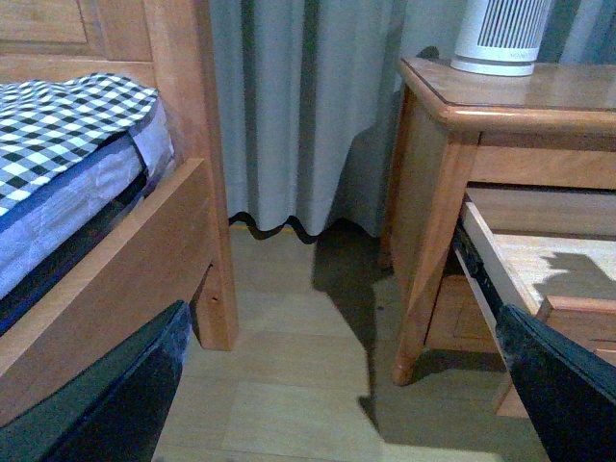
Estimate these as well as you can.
Prompt: Are my fingertips within 30 inches of the checked cover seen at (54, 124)?
Response: yes

Prompt: Which direction and how far sideways to align the fingertips with the drawer seen at (544, 243)?
Response: It comes to 10.6 inches to the right.

Prompt: Tell me the along-axis distance from the gripper's tips to the drawer seen at (544, 243).
Response: Still 12.0 inches.

